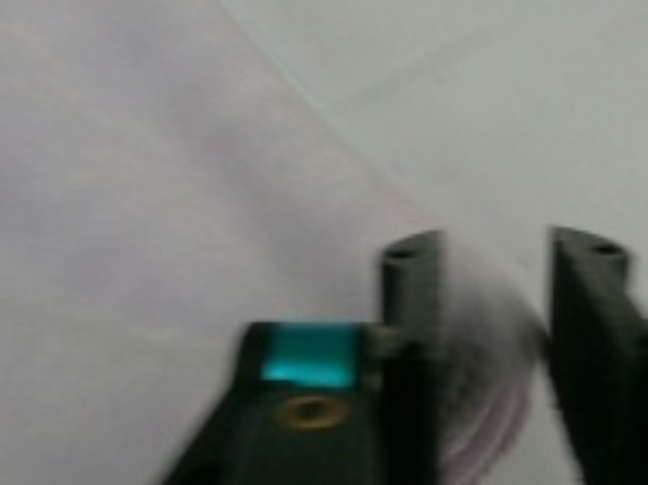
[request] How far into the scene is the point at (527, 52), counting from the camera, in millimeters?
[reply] 186 millimeters
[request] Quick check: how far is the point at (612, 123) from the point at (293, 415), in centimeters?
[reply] 13.3 centimeters
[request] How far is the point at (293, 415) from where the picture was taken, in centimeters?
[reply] 6.9 centimeters
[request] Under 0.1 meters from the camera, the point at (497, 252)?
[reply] no
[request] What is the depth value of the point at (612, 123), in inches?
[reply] 6.8 inches
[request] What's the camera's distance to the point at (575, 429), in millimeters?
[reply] 88 millimeters
